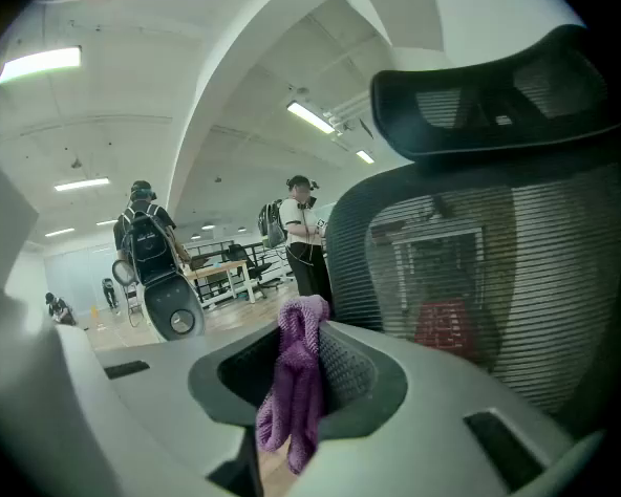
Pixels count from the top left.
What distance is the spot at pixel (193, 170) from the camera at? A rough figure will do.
3.4 m.
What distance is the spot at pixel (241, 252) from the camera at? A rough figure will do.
3.4 m.
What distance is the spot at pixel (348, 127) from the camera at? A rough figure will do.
2.9 m.
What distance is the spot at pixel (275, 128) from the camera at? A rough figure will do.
3.0 m.
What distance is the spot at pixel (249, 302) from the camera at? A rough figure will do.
2.9 m.
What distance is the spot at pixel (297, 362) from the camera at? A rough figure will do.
0.1 m.
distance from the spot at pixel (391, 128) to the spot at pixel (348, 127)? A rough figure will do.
Best guess: 3.8 m.
